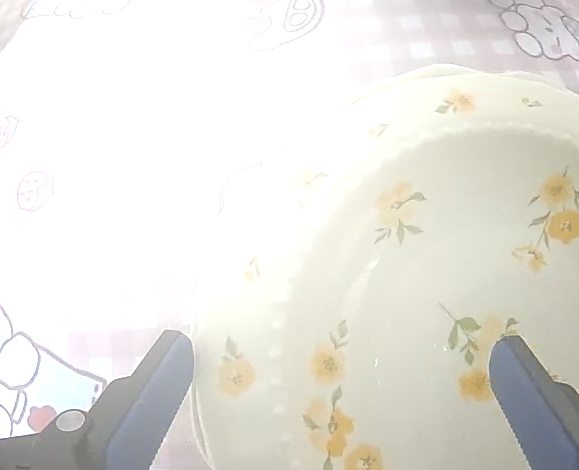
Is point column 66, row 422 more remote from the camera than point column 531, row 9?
No

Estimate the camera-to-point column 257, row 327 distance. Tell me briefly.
Looks like 0.121 m.

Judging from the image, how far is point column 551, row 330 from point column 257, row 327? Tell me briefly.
Looks like 0.108 m.

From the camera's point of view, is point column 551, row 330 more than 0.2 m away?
No

